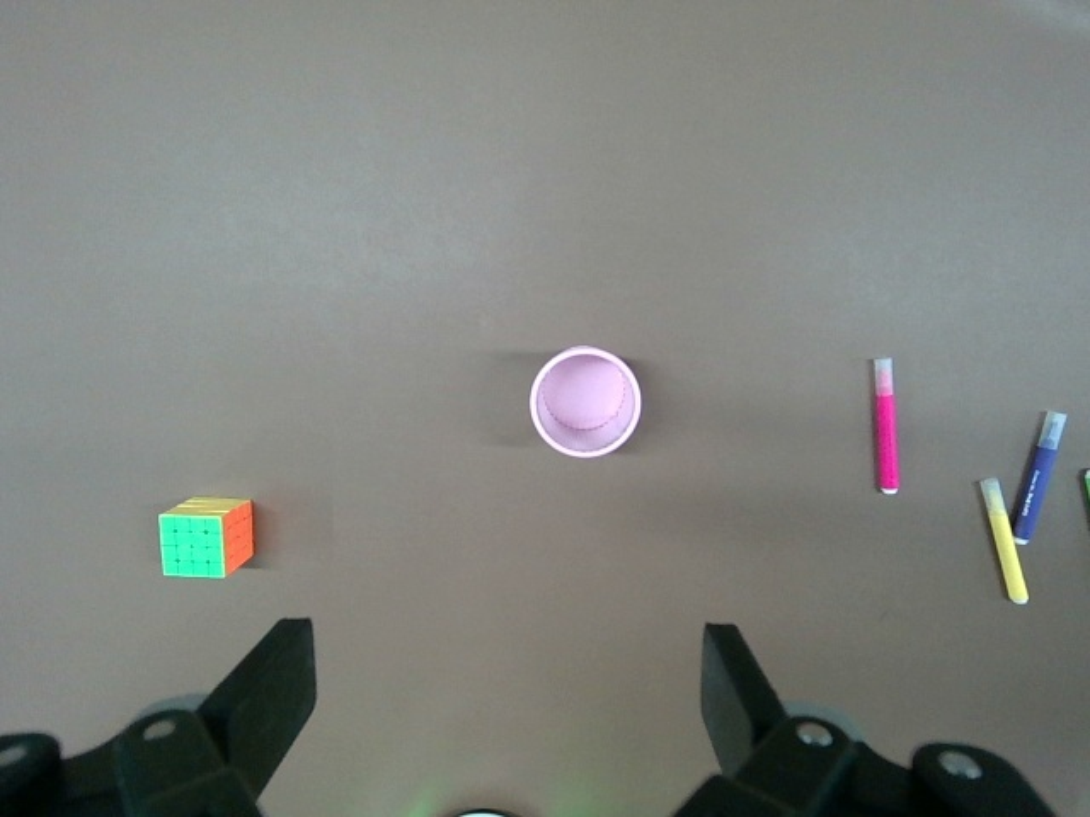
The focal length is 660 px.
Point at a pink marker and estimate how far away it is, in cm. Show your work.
Pixel: (884, 426)
Edge pixels: (884, 358), (887, 494)
Apparent size = sqrt((887 - 884)^2 + (494 - 358)^2) = 136 px
Real size ≈ 13.2 cm
Distance from the camera = focal length * real size / apparent size = 660 * 13.2 / 136 = 64.1 cm
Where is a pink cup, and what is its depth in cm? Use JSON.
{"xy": [583, 400], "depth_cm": 63.5}
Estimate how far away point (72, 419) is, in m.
0.658
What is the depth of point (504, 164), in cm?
61.0
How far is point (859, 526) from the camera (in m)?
0.650
